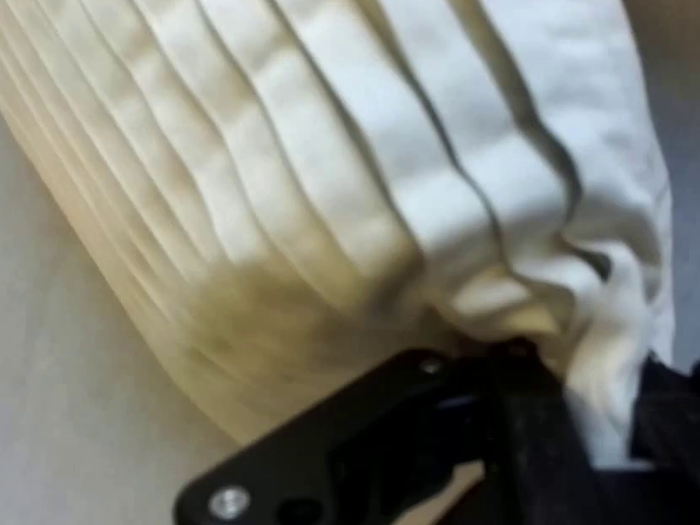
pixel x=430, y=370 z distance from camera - 12 centimeters
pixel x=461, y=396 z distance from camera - 12 centimeters
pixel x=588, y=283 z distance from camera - 11 centimeters
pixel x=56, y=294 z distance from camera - 37 centimeters
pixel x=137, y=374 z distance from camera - 35 centimeters
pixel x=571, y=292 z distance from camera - 11 centimeters
